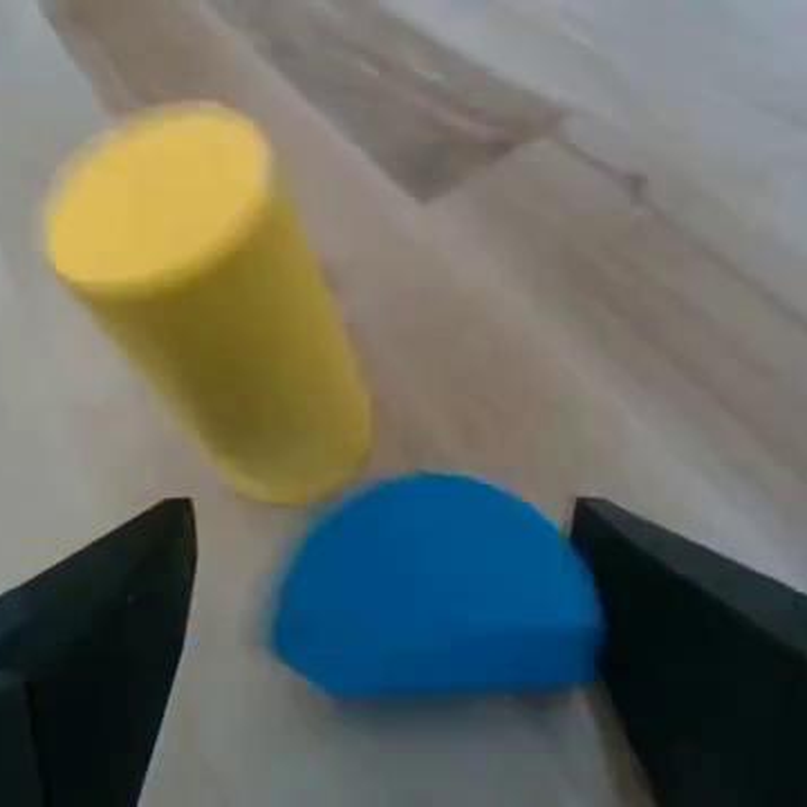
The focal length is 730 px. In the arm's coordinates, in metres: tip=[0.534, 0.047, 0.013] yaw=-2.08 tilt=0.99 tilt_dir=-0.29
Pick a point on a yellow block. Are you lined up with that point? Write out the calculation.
Yellow block: at (180, 254)
Spot straight below the gripper: (386, 532)
Gap right in the image ≈ -0.014 m
Gap up in the image ≈ 0.016 m
Image right, in the arm's axes = (cos(yaw), sin(yaw)) = (cos(-2.08), sin(-2.08)) = (-0.487, -0.873)
Image up, in the arm's axes = (-sin(yaw), cos(yaw)) = (0.873, -0.487)
Move = gap right × image right + gap up × image up = -0.014 × (-0.487, -0.873) + 0.016 × (0.873, -0.487) = (0.021, 0.004) m
Target = tip + move = (0.534, 0.047) + (0.021, 0.004) = (0.555, 0.051) m
Length of the move = √(0.021² + 0.004²) = 0.021 m
Lined up (within 0.02 m)? 0.021 ≥ 0.02, so no
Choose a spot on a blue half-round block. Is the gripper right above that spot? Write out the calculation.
Blue half-round block: at (438, 592)
Spot straight below the gripper: (386, 532)
Gap right in the image ≈ 0.007 m
Gap up in the image ≈ -0.013 m
Image right, in the arm's axes = (cos(yaw), sin(yaw)) = (cos(-2.08), sin(-2.08)) = (-0.487, -0.873)
Image up, in the arm's axes = (-sin(yaw), cos(yaw)) = (0.873, -0.487)
Move = gap right × image right + gap up × image up = 0.007 × (-0.487, -0.873) + (-0.013) × (0.873, -0.487) = (-0.015, 0.000) m
Target = tip + move = (0.534, 0.047) + (-0.015, 0.000) = (0.519, 0.047) m
Length of the move = √((-0.015)² + 0.000²) = 0.015 m
Lined up (within 0.02 m)? 0.015 < 0.02, so yes
